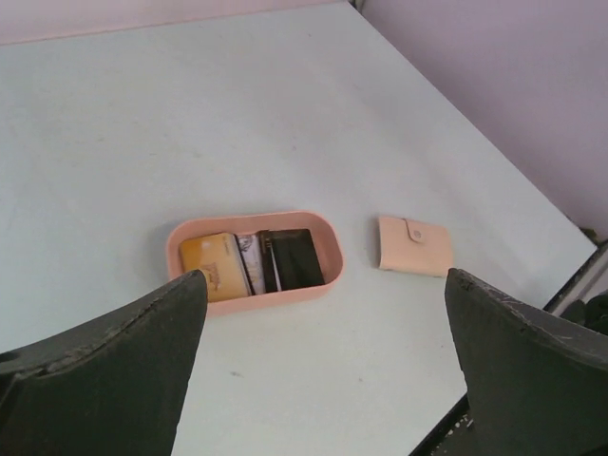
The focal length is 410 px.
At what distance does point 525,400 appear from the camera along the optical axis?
0.086 metres

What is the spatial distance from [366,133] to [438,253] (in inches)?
9.34

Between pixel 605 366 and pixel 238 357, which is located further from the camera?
pixel 238 357

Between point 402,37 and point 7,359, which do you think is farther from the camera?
point 402,37

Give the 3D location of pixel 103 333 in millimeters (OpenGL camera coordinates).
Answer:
(-43, -23, -90)

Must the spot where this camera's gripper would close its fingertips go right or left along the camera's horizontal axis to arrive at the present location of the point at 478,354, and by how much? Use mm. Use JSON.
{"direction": "right", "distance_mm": 42}

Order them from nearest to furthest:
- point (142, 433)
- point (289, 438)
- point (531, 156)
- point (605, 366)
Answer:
point (605, 366) → point (142, 433) → point (289, 438) → point (531, 156)

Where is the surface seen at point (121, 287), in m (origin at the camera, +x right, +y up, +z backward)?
(-0.188, -0.061, -0.432)

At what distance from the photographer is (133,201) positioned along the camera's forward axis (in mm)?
488

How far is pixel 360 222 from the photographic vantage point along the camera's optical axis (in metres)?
0.557

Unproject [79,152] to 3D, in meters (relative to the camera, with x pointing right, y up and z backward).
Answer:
(-0.268, 0.090, -0.505)

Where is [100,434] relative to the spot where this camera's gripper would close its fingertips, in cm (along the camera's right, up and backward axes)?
(-4.8, -2.2, 6.7)

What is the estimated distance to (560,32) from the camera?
0.640 meters

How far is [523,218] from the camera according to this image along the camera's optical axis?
649 mm

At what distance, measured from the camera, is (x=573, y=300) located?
22.85 inches

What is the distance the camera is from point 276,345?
43.9 cm

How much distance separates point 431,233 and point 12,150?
1.700ft

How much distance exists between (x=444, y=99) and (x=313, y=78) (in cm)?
26.4

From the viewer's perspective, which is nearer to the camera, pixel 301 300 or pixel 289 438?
pixel 289 438

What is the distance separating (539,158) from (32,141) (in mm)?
809

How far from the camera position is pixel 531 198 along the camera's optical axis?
68.3 cm

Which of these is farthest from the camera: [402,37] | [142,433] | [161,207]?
[402,37]

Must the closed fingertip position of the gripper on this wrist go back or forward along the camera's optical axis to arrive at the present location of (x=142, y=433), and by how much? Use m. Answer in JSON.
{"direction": "back", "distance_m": 0.050}

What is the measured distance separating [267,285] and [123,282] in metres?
0.149

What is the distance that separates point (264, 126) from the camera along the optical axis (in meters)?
0.607

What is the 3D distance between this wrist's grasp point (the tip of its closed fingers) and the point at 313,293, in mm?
305

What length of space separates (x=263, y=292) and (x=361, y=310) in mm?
121
